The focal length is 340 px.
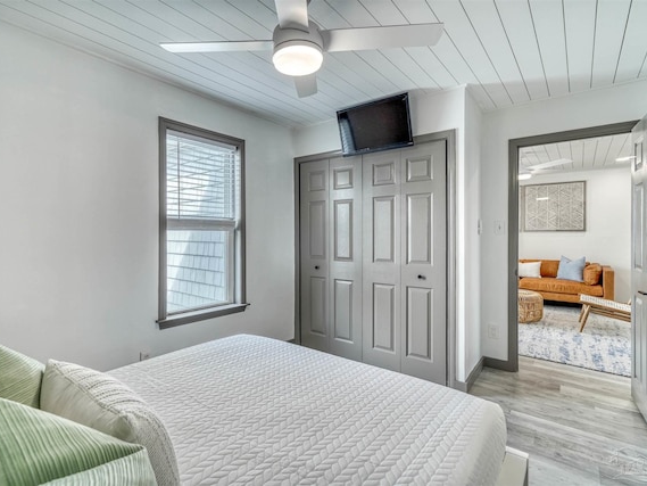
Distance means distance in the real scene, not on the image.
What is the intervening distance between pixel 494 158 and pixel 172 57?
112 inches

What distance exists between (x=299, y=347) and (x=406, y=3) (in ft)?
6.23

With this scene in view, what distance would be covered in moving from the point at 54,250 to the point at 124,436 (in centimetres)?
180

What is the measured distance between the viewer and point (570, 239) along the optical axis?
20.9 ft

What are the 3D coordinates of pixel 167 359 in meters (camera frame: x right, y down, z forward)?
(-0.80, 0.59, 1.70)

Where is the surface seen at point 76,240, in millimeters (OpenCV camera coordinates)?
(-1565, -15, 2086)

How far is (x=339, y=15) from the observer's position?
5.93ft

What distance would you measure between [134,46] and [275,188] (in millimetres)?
1738

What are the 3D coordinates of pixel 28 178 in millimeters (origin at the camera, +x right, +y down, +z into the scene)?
(-1705, -375, 1895)

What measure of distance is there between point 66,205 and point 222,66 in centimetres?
136

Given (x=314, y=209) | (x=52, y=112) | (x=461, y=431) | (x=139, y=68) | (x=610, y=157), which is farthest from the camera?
(x=610, y=157)

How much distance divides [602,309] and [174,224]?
190 inches

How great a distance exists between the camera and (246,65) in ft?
7.58

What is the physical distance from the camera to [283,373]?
61.9 inches

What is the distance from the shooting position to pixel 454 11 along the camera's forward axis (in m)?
1.81

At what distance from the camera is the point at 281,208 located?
3.60 m

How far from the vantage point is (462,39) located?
2.06m

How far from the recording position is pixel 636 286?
2.55 metres

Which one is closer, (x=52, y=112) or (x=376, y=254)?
(x=52, y=112)

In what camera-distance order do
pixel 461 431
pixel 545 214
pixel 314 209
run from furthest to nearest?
pixel 545 214 > pixel 314 209 > pixel 461 431

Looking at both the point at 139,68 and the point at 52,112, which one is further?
the point at 139,68

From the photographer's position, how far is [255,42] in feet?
5.11

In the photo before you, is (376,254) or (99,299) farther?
(376,254)
